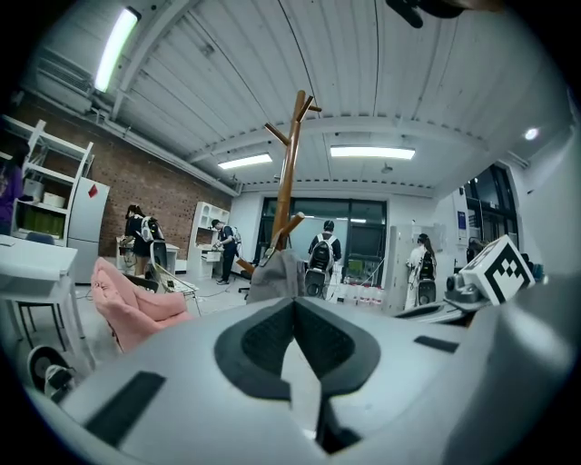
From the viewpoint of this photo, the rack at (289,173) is 0.35 m away.
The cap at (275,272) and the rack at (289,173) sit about 0.25 m from each other.
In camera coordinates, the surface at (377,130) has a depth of 1.28 m.
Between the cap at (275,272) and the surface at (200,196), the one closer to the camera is the cap at (275,272).
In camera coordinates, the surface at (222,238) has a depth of 2.81 m.
